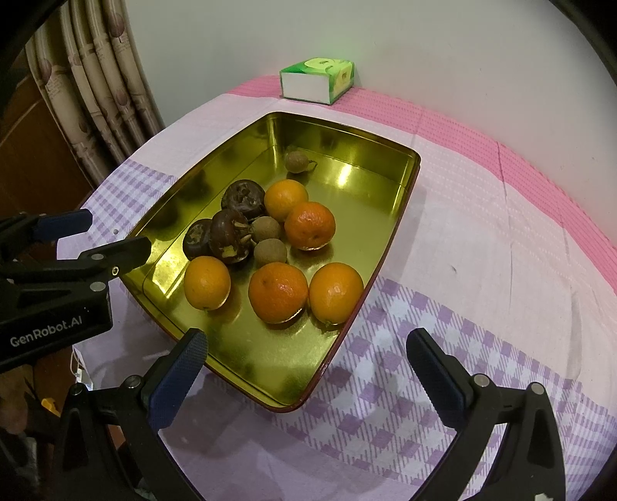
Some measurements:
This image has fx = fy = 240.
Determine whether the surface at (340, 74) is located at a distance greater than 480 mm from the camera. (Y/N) N
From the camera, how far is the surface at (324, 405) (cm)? Approximately 13.5 cm.
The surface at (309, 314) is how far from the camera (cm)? That's 16.6 cm.
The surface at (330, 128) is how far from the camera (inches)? Roughly 8.6 in.
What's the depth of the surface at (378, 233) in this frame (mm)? Somewhere near 199 mm.
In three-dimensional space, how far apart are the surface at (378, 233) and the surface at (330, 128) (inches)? About 4.8 in, straight-line.
